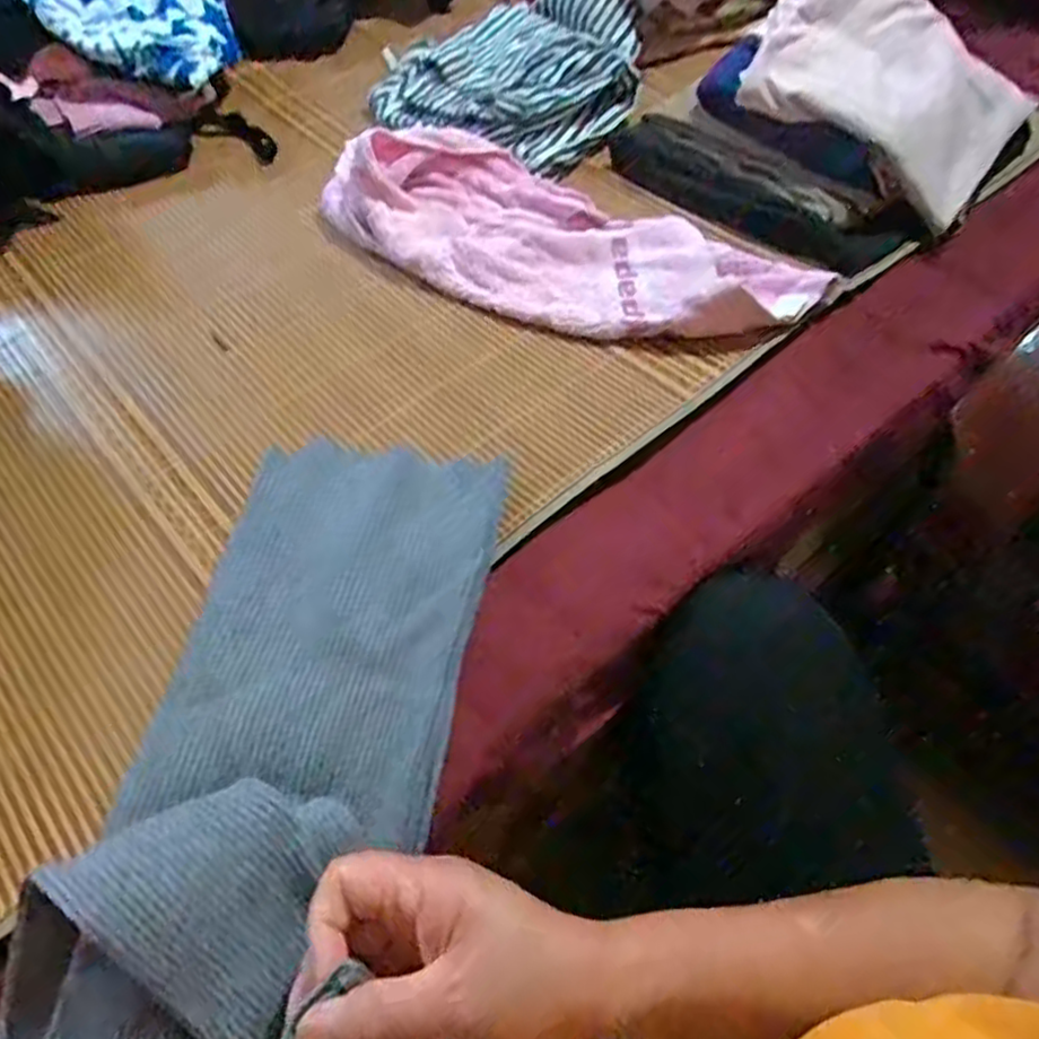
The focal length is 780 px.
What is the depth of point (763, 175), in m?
0.68
